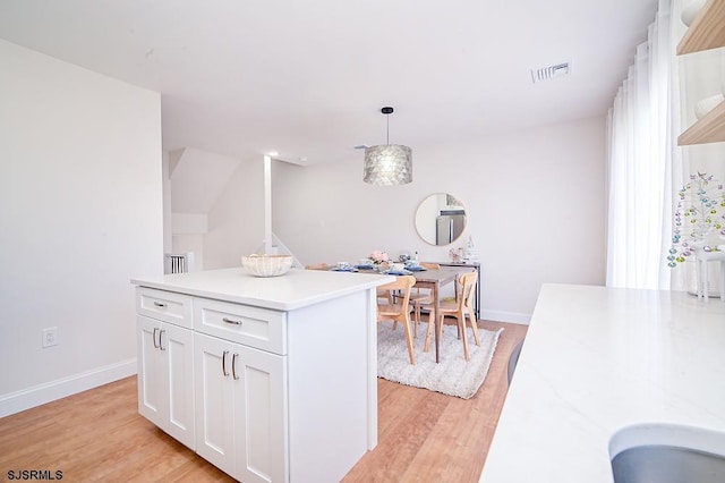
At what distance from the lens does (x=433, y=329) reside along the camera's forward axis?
12.4 ft

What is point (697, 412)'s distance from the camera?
50 cm

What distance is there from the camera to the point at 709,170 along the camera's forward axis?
133 cm

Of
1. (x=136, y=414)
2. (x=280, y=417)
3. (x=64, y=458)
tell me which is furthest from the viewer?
(x=136, y=414)

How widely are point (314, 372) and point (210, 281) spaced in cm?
78

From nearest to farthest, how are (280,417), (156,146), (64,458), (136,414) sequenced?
1. (280,417)
2. (64,458)
3. (136,414)
4. (156,146)

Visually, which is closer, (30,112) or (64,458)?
(64,458)

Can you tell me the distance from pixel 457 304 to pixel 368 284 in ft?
5.99

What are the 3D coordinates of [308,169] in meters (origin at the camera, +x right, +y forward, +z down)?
(-0.96, 5.94, -1.28)

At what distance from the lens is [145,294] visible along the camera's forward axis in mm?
1835

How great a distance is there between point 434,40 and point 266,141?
9.46 ft

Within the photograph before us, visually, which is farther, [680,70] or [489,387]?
[489,387]

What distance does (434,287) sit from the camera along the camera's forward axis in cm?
285

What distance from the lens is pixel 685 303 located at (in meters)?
1.21

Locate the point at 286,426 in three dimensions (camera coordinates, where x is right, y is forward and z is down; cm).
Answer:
(-29, 124, 69)

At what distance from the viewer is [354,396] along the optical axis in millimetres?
1592

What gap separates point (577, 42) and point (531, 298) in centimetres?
283

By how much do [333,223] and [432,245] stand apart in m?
1.81

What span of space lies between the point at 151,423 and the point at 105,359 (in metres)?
0.98

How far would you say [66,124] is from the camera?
7.95ft

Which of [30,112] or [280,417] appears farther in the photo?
[30,112]

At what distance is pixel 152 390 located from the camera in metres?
1.82

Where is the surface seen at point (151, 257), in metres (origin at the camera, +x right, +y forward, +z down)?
(-1.83, 2.88, 0.14)
